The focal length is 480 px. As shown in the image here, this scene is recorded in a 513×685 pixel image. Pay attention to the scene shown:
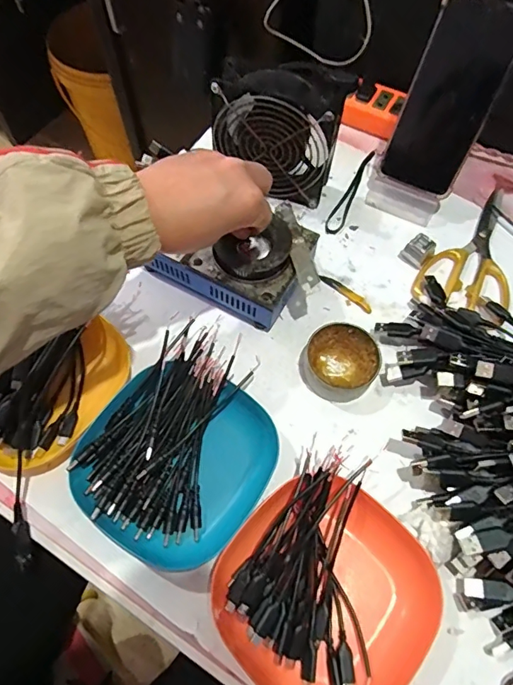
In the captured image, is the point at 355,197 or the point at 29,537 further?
the point at 355,197

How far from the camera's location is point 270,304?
40.5 centimetres

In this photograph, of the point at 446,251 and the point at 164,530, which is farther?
the point at 446,251

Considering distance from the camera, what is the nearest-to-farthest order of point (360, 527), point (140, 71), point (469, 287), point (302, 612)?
point (302, 612) → point (360, 527) → point (469, 287) → point (140, 71)

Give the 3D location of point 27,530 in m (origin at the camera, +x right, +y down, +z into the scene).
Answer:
(-0.170, 0.139, 0.353)

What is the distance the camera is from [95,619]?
25.53 inches

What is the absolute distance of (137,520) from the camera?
1.150 feet

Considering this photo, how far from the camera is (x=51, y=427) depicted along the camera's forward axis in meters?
0.39

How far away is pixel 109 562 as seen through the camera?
35.2 cm

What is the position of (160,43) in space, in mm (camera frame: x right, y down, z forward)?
(-137, -427, 680)

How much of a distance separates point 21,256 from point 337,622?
1.030 feet

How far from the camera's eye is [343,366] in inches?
16.87

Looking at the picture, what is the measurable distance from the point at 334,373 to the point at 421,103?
1.079 ft

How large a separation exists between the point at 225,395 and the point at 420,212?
0.30m

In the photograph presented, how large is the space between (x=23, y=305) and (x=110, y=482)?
15.3 cm

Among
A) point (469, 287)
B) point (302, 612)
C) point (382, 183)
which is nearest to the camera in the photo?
point (302, 612)

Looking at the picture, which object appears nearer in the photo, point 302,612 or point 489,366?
point 302,612

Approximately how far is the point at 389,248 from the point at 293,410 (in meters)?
0.20

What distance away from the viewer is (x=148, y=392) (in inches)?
15.19

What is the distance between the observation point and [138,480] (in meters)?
0.36

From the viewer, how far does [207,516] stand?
0.36m

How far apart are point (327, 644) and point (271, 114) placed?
428 millimetres

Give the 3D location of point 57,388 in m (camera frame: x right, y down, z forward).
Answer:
(-0.167, 0.039, 0.401)
